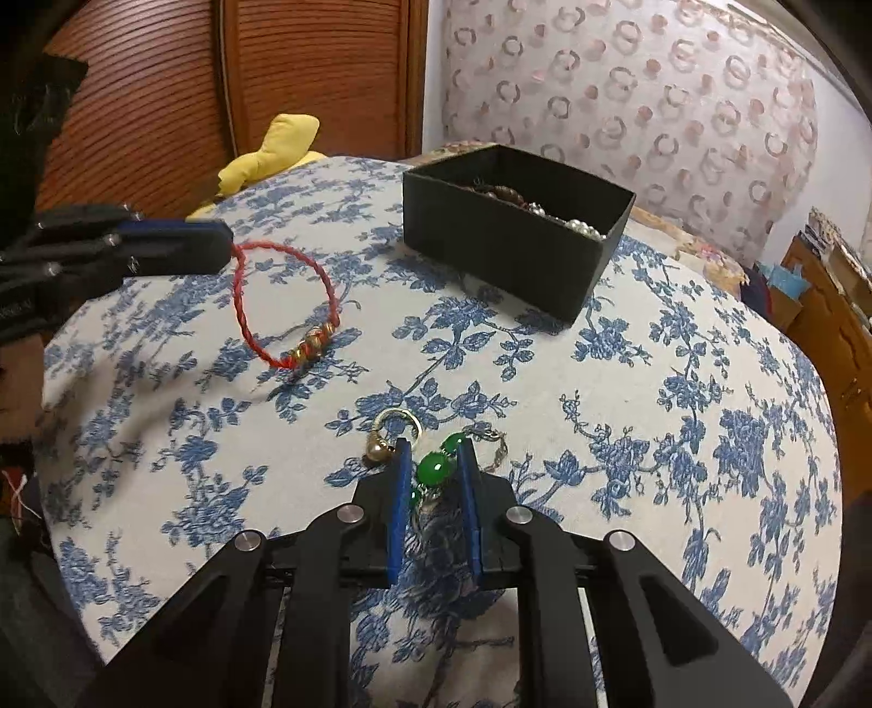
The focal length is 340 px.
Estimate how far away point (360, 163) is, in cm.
36.3
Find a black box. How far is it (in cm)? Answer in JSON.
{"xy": [519, 251], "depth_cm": 17.3}
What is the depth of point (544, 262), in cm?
16.7
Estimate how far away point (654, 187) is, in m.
1.418
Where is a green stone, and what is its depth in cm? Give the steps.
Position in the image: (437, 465)
Endpoints: (420, 483), (447, 456)
Size in pixels = √((447 − 420)² + (483 − 456)²) = 38 px
Physical size ≈ 1.5 cm
Distance = focal length × physical size ÷ size in pixels = 340 × 1.5 ÷ 38 = 13.4 cm
